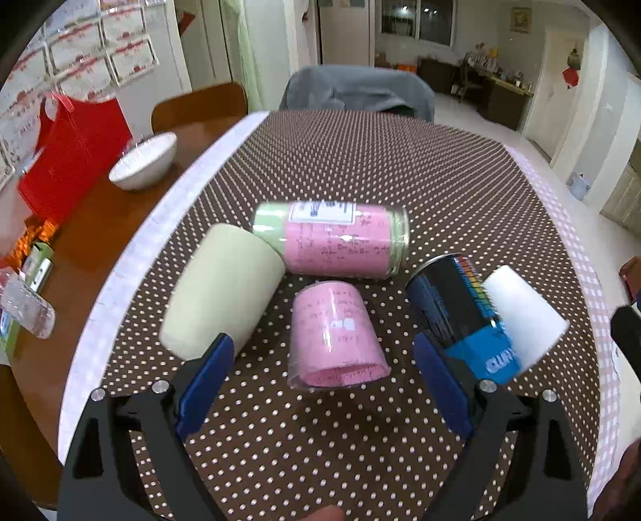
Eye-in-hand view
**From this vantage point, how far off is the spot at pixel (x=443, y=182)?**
332 mm

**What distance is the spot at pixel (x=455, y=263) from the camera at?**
169 mm

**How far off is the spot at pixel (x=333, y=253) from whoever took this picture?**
196 mm

